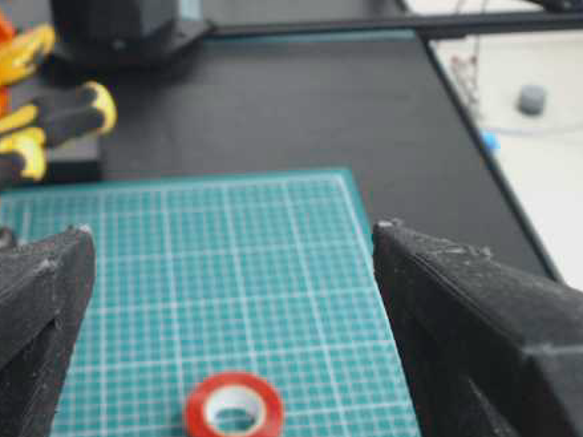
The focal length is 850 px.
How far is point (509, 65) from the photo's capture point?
7.654 ft

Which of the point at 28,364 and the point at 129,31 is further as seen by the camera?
the point at 129,31

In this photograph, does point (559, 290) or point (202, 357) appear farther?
point (202, 357)

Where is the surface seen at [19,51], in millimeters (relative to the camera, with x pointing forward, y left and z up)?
(523, 171, 105)

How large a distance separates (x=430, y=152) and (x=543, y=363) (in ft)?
2.207

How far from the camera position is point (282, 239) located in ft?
2.170

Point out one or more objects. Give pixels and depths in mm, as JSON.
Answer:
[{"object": "mat", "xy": [234, 421], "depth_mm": 531}]

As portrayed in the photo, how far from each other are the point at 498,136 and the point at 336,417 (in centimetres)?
165.6

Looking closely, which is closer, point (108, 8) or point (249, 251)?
point (249, 251)

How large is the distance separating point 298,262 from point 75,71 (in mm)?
325

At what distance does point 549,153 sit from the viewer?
205.6 centimetres

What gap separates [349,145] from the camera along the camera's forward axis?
757mm

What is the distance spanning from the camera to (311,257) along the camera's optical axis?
0.649m

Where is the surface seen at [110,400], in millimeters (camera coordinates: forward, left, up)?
(540, 116, -117)

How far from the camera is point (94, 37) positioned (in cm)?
82.0

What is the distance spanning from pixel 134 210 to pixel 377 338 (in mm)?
221

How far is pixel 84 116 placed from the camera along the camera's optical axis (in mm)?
458

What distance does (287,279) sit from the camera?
0.630 metres
